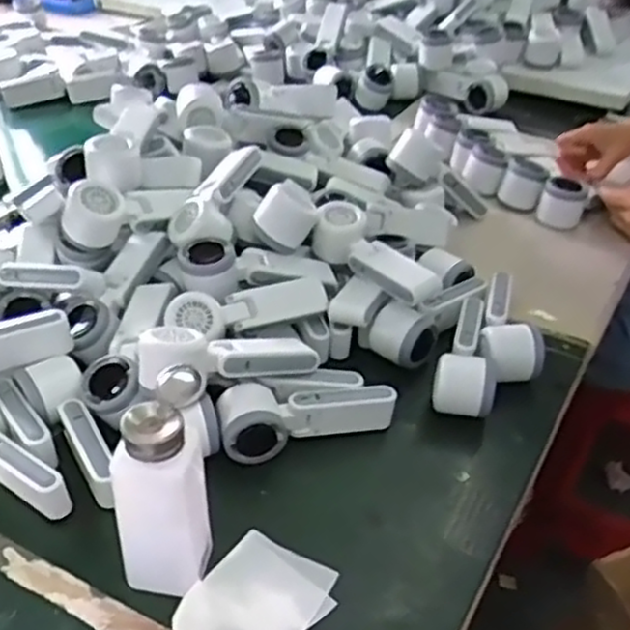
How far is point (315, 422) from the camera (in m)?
0.670
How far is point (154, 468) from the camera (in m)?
0.504
